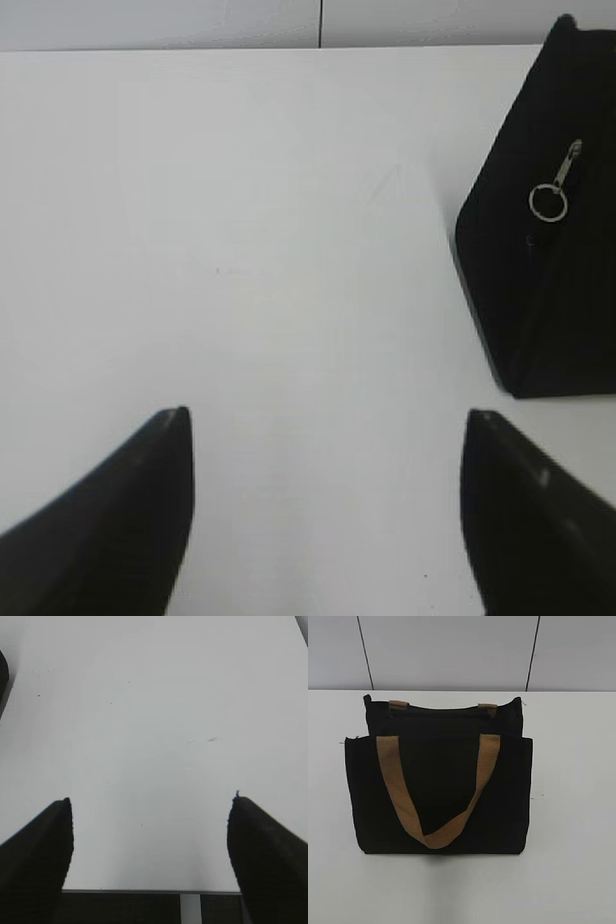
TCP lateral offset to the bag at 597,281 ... 14.8 centimeters to the right.
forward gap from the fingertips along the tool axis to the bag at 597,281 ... 21.9 centimeters.
